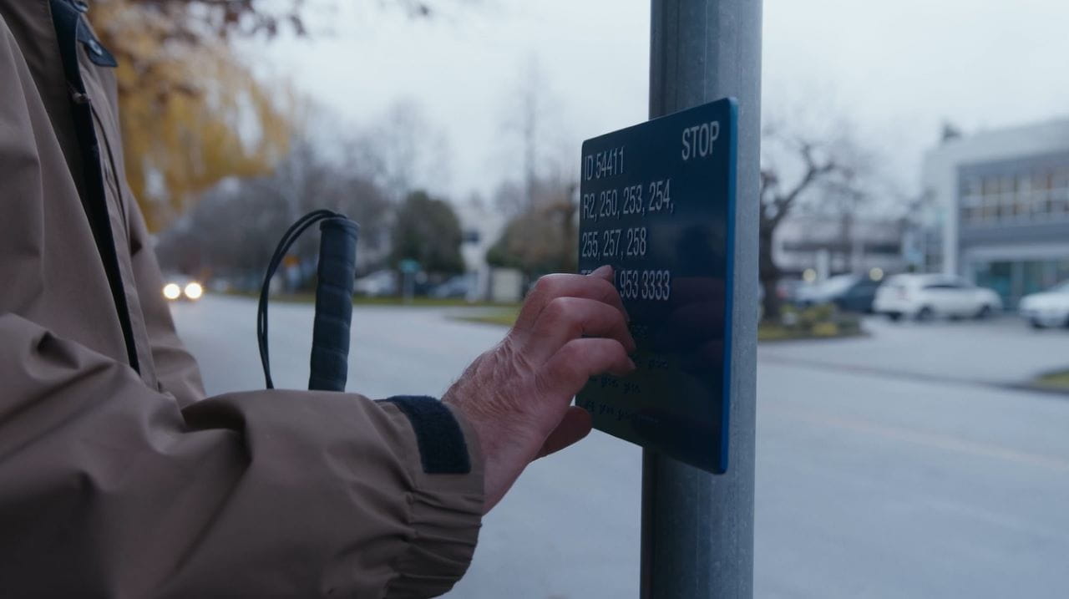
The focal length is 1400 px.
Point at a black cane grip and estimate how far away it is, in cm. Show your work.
Pixel: (334, 305)
Edges: (327, 388), (340, 217)
Size in pixels = √((340 - 327)² + (388 - 217)²) = 171 px
Actual size ≈ 16.2 cm
Distance = focal length · actual size / size in pixels = 1400 · 16.2 / 171 = 132.6 cm
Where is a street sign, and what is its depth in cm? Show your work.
Pixel: (666, 278)
Edges: (663, 118), (676, 458)
Size in pixels = √((676 - 663)² + (458 - 118)²) = 340 px
Actual size ≈ 26.2 cm
Distance = focal length · actual size / size in pixels = 1400 · 26.2 / 340 = 107.9 cm
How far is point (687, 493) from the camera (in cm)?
116.8
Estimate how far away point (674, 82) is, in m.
1.194
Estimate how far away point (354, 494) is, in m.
0.936
